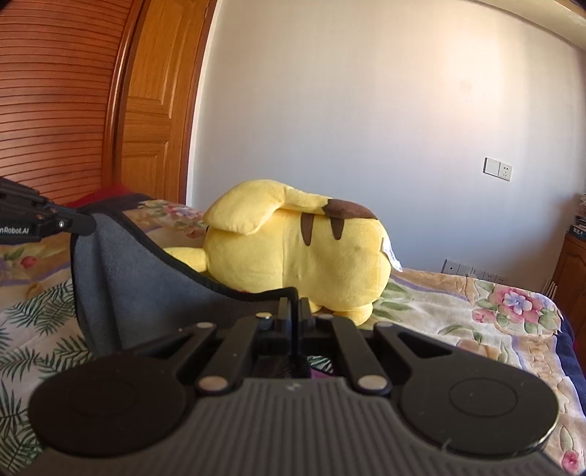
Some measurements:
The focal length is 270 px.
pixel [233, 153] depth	170.4 cm
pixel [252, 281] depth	50.8 cm
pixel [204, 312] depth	17.1 cm
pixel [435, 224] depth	133.6 cm
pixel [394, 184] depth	137.6 cm
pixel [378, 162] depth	138.1 cm
